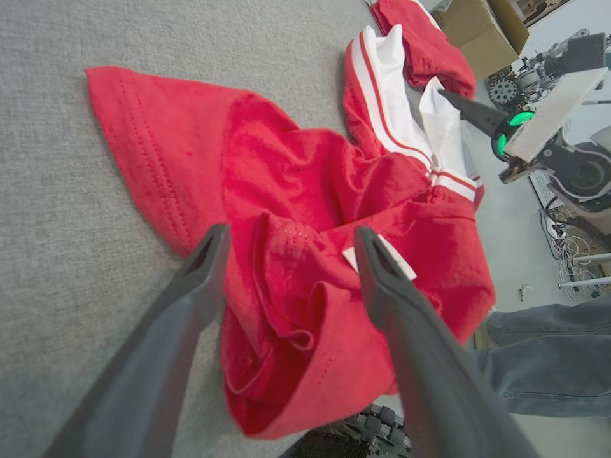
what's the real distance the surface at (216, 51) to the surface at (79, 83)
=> 76mm
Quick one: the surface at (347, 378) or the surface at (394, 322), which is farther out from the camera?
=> The surface at (347, 378)
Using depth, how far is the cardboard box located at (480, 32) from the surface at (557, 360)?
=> 967mm
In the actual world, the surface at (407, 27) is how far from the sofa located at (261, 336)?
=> No sofa in view, so I can't say.
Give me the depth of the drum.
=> No drum in view, so I can't say.
